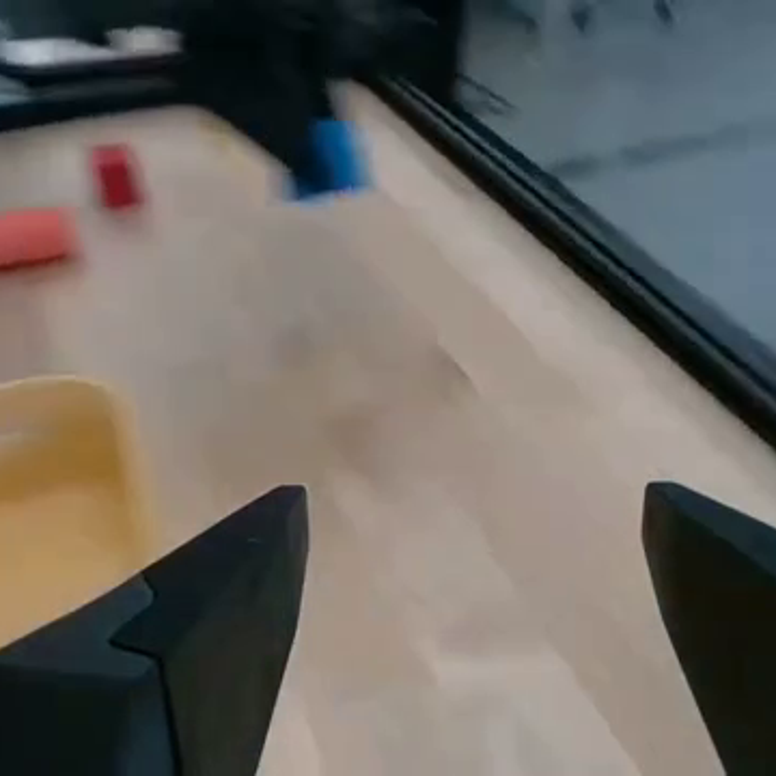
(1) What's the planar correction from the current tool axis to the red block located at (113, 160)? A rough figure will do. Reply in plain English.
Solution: It's 200 millimetres to the left and 37 millimetres up in the gripper's frame.
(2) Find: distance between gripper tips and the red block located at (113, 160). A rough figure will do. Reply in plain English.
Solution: Approximately 423 millimetres.
